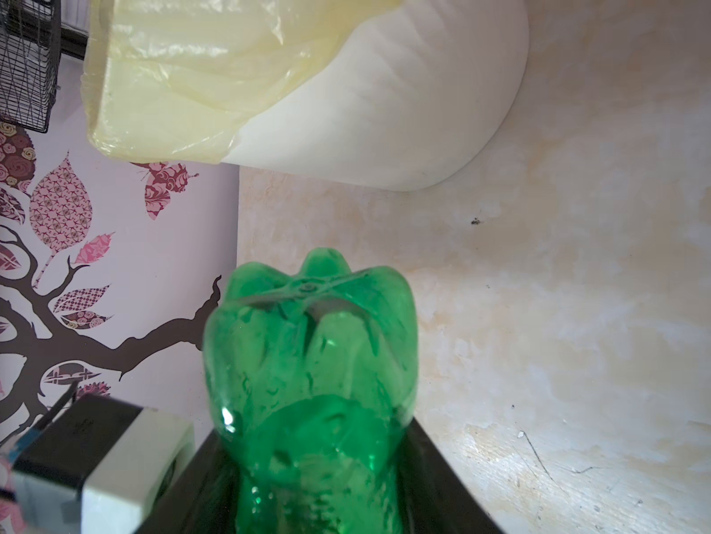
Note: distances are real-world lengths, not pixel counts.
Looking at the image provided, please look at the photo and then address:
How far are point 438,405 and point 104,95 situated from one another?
0.361 metres

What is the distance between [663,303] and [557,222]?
7.9 cm

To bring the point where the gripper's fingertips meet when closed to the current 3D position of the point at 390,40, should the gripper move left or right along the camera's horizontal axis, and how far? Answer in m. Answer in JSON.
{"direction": "right", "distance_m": 0.032}

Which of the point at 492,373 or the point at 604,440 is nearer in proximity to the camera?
the point at 604,440

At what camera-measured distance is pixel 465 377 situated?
1.046 ft

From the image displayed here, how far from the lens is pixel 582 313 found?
0.850 feet

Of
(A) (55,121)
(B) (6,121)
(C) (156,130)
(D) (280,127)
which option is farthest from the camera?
(A) (55,121)

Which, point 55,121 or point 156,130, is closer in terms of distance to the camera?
point 156,130

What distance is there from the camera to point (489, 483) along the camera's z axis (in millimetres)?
305

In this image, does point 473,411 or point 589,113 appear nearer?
point 589,113

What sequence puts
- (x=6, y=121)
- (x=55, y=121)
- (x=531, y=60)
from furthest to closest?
(x=55, y=121)
(x=6, y=121)
(x=531, y=60)

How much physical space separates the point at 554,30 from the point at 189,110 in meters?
0.304

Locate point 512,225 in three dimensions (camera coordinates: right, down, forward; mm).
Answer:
(139, -36, 290)

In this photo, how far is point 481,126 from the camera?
10.83 inches

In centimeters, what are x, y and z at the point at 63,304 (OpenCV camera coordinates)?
(-54.2, 6.7, 49.1)

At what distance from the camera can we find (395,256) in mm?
373

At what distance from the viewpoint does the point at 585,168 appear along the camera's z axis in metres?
0.256

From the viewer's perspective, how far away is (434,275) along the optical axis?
341mm

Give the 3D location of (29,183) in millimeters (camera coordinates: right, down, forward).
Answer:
(-571, -136, 447)

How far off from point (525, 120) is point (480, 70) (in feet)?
0.265

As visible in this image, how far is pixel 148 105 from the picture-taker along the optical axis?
4.65 inches

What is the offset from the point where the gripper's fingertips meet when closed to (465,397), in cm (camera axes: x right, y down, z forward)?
(12.0, 7.3, 22.4)

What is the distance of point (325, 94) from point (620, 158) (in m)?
0.225

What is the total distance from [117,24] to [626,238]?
31.9 cm

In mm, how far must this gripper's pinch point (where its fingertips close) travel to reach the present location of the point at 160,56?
133

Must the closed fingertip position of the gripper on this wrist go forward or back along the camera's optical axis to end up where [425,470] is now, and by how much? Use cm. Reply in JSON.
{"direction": "back", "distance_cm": 2.4}

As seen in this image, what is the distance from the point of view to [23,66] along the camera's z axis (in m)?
0.416
